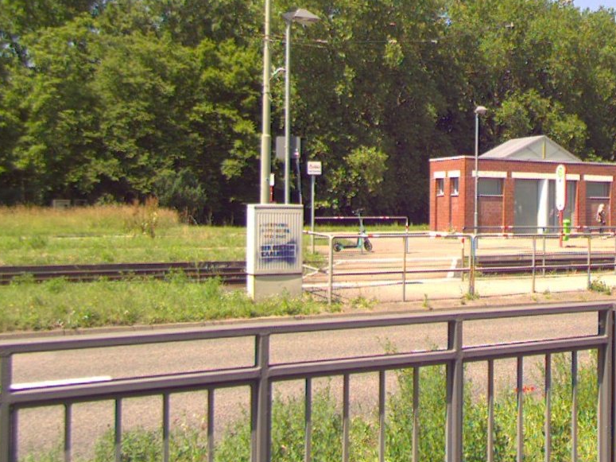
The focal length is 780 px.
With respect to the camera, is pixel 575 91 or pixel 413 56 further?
pixel 575 91

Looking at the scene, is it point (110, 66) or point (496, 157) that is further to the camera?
point (110, 66)

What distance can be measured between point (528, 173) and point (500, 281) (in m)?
20.5

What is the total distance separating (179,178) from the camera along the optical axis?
5040 cm

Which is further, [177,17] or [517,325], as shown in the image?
[177,17]

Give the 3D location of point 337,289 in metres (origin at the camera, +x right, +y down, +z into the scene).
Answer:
(0.51, 0.92, 12.92)

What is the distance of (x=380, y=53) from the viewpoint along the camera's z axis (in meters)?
56.2

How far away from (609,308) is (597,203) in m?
23.3

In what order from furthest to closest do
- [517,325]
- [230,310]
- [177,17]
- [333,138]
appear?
[177,17] > [333,138] > [230,310] > [517,325]

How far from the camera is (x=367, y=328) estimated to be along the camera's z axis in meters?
10.1

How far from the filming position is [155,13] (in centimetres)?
6028

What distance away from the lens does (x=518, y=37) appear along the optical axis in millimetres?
67978

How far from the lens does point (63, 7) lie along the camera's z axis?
65143mm

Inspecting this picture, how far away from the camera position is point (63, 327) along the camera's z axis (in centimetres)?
1023

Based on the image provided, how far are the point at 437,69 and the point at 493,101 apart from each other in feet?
41.9

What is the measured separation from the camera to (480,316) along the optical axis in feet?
36.4

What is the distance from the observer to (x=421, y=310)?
1183 cm

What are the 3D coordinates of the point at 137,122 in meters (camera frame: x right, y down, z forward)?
(-10.24, -6.45, 50.82)

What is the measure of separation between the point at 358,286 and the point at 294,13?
184 inches

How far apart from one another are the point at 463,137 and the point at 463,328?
59.0m

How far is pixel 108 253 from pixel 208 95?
35265 mm

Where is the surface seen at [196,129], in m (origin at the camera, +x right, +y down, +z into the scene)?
(-7.02, -6.42, 53.26)

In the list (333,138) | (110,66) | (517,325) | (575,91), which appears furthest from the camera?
(575,91)
